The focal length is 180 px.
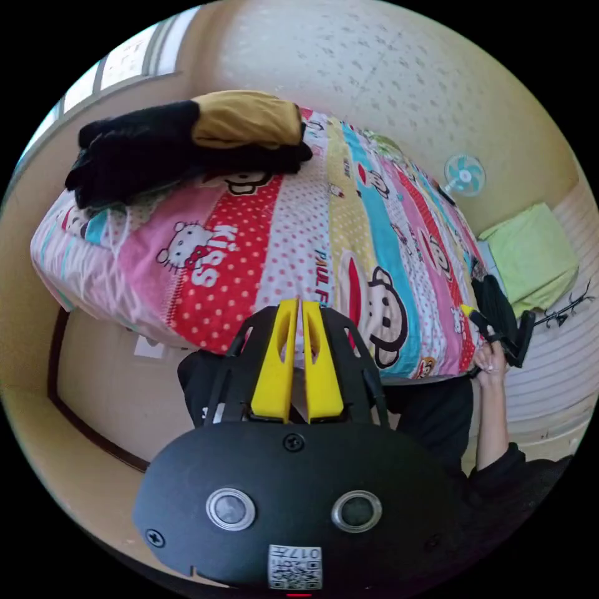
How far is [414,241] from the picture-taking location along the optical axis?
46.2cm

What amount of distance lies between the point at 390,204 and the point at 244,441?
0.672m

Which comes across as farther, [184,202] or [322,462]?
[184,202]

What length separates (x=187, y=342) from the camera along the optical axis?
0.681 ft

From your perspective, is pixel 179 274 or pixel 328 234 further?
pixel 328 234

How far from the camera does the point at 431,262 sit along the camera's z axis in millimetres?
450

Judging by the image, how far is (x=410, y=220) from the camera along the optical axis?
20.14 inches

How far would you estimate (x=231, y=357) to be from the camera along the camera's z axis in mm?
79

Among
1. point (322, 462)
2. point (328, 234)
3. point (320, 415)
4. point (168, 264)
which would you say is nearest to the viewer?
point (322, 462)

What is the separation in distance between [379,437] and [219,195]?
1.265ft

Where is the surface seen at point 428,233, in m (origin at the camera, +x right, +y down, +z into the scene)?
(0.470, -0.268, 0.530)

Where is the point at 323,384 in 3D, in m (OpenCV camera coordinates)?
(0.009, 0.034, 0.070)

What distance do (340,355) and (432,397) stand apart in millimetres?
524

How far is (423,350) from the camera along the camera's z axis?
320 mm

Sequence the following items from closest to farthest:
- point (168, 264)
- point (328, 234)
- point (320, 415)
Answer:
1. point (320, 415)
2. point (168, 264)
3. point (328, 234)

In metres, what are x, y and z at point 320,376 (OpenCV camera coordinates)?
(0.008, 0.031, 0.074)

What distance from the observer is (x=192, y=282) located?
207mm

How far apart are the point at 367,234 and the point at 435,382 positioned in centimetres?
46.0

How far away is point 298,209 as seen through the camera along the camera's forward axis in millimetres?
322

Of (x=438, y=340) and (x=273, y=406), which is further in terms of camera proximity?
(x=438, y=340)

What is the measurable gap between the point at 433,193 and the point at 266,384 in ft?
4.678

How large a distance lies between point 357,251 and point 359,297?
108 mm

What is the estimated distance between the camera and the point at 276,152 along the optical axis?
30.7 cm
